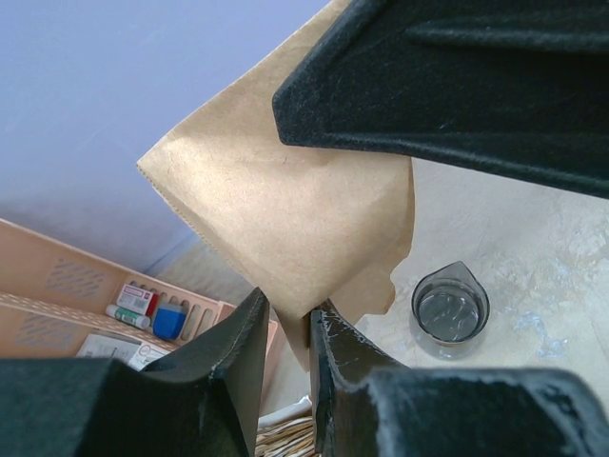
Question: Estimate depth: point column 459, row 303.
Answer: 36.8 cm from the camera.

Question: What depth does the camera see point column 80, row 176 at?
Answer: The depth is 48.5 cm.

Question: What's the depth of point column 357, row 82 in this frame?
Answer: 7.2 cm or so.

Question: How far from the camera would you say point column 233, row 326 is?
Answer: 9.9 cm or so.

Question: which of point column 186, row 246 and point column 253, row 91 does the camera see from farther away
Answer: My answer is point column 186, row 246.

Question: In the actual world, point column 532, row 356 is how far from point column 80, row 176?
Answer: It comes to 61.0 cm.

